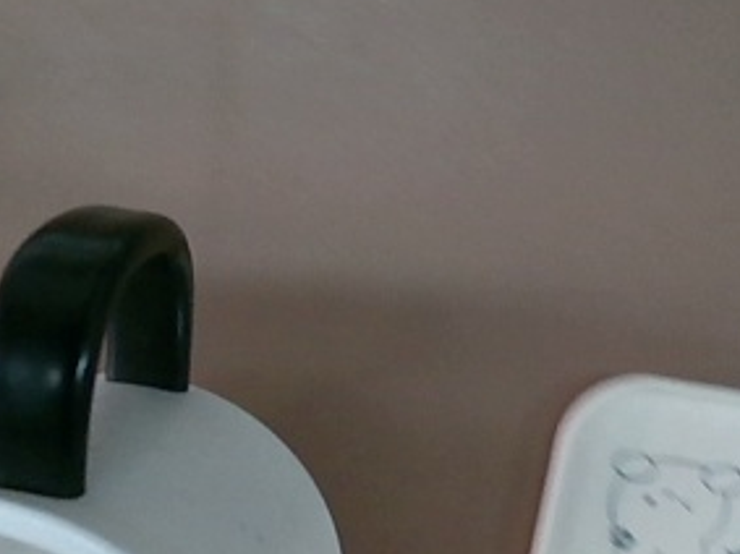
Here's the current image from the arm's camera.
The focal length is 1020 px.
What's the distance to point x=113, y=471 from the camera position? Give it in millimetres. Roughly 147 millimetres
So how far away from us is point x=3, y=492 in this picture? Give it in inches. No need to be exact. Roughly 5 inches
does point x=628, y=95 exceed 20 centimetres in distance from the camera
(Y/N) Y
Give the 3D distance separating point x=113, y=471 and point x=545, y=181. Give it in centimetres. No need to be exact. Roughly 30 centimetres
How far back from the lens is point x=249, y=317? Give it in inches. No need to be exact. Roughly 16 inches
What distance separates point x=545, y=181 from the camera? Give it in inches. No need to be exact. Roughly 16 inches
